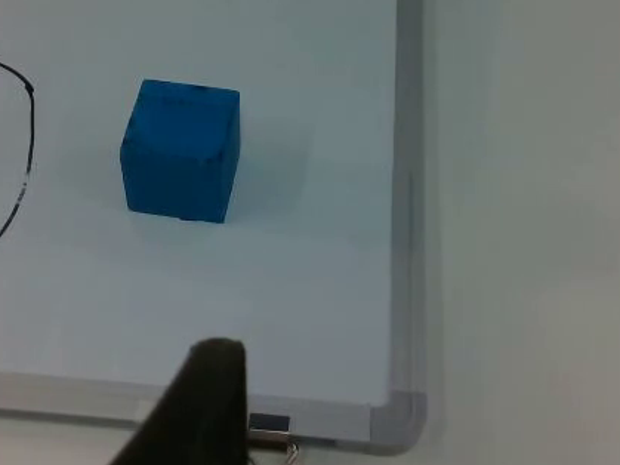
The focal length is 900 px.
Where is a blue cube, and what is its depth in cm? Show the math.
Location: (179, 150)
Opposite edges: (170, 215), (189, 85)
Size in the image = √((189 − 170)² + (215 − 85)²) = 131 px
True size ≈ 6.6 cm
Depth = focal length × true size ÷ size in the image = 900 × 6.6 ÷ 131 = 45.3 cm
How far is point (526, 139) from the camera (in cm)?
49.4
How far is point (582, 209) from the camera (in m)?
0.464
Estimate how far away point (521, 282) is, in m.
0.436
